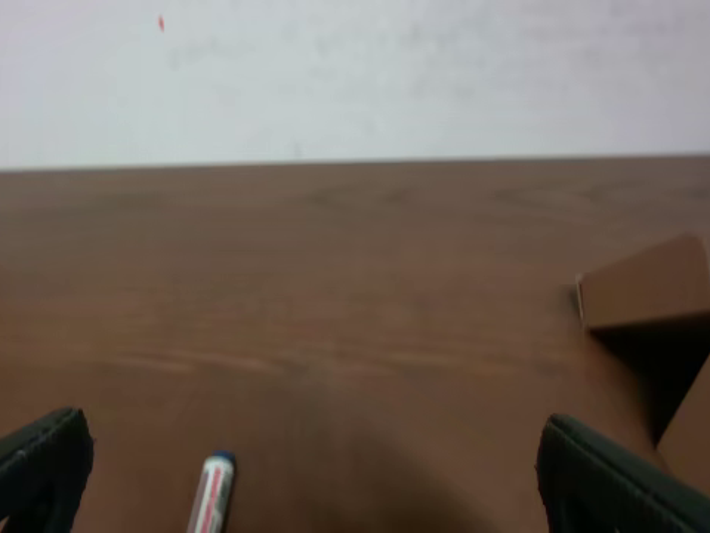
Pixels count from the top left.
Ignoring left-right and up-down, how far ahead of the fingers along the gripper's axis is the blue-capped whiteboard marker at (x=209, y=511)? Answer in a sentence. In the gripper's forward direction, the gap from the tips to the blue-capped whiteboard marker at (x=209, y=511) measures 8.4 cm.
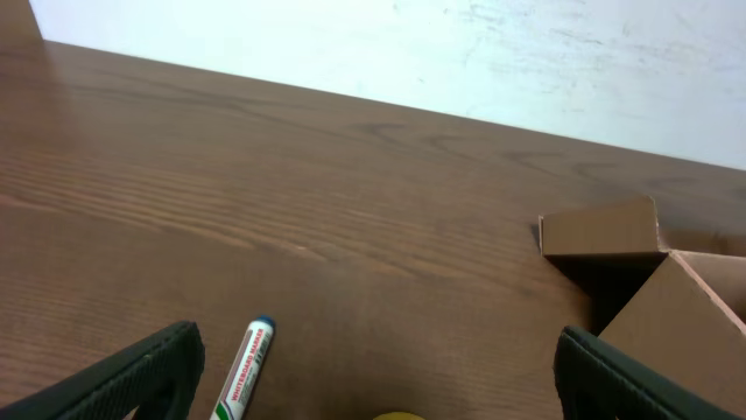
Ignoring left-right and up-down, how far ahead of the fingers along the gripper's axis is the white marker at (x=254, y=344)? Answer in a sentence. In the gripper's forward direction, the gap from the tips to the white marker at (x=254, y=344) measures 9.9 cm.
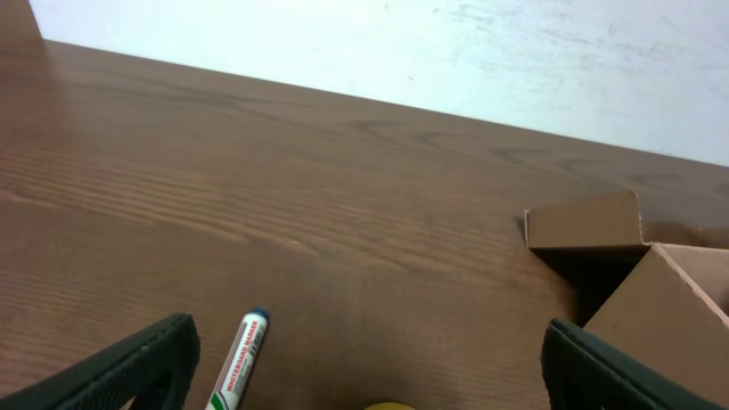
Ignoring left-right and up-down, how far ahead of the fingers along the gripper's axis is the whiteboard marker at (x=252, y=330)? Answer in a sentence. In the gripper's forward direction, the gap from the tips to the whiteboard marker at (x=252, y=330) measures 10.3 cm.
